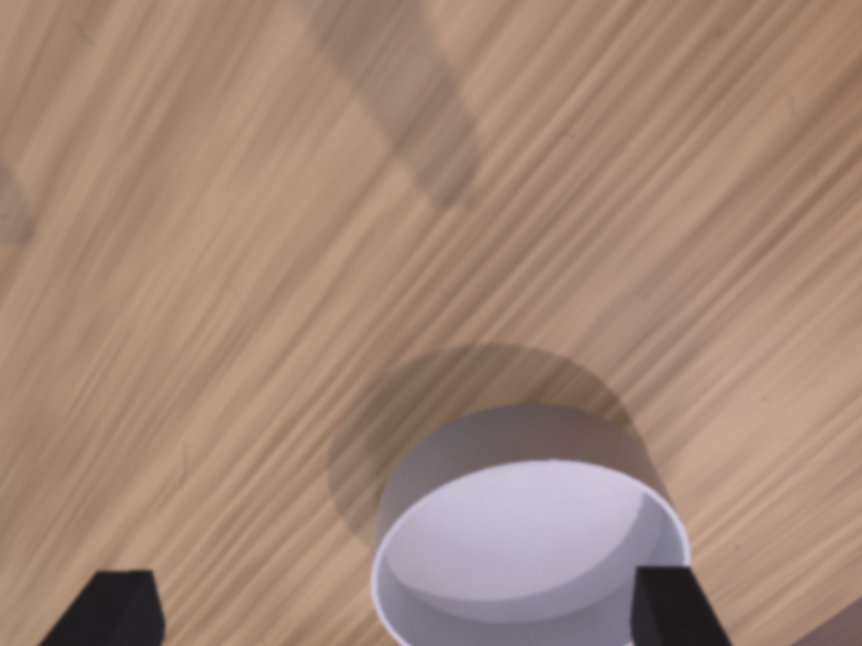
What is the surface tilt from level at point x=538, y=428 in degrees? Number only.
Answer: 86
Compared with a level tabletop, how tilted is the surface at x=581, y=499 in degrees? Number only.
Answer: 0
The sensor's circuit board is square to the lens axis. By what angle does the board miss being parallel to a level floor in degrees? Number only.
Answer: 31
